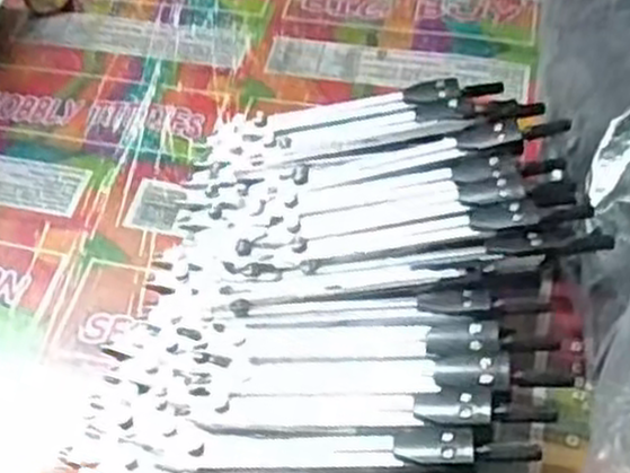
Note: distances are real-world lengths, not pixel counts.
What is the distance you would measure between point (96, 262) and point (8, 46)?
6.30 inches

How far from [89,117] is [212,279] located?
0.425 ft

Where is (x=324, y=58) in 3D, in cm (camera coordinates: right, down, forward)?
(0.3, -8.8, 45.6)

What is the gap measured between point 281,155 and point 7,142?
133mm

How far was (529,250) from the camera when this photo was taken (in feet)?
1.02

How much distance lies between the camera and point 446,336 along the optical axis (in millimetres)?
288

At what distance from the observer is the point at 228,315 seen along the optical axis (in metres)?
0.31

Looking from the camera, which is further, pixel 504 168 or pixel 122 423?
pixel 504 168

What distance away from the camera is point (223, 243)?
354 mm

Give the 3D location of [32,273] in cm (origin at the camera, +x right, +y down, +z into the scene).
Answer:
(-11.7, 1.5, 35.4)

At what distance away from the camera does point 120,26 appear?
47.1 cm

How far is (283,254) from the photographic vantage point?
33.2 cm

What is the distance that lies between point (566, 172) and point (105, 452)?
0.20 m

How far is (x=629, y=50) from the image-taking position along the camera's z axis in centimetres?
37.9

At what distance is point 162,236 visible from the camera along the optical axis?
368mm

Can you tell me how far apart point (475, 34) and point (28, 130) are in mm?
228

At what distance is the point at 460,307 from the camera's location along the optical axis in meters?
0.29

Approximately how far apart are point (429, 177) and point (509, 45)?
0.14 metres

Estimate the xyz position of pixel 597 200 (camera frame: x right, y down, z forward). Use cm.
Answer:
(10.0, -1.2, 33.3)
